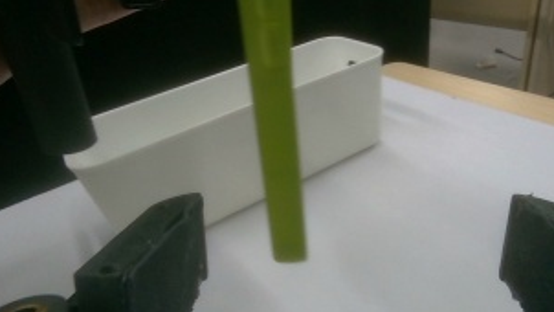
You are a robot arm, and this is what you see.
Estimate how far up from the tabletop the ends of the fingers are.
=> about 144mm
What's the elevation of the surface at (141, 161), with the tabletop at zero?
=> about 84mm
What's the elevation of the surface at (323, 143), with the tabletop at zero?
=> about 34mm
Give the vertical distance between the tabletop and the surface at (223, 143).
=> about 73mm
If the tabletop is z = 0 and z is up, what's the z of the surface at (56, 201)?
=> about 0mm
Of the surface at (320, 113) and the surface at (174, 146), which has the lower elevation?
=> the surface at (320, 113)
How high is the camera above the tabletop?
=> about 216mm
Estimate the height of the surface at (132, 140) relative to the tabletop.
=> about 65mm
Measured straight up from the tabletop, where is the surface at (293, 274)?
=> about 0mm
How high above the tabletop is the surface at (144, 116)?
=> about 81mm
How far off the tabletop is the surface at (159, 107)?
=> about 84mm
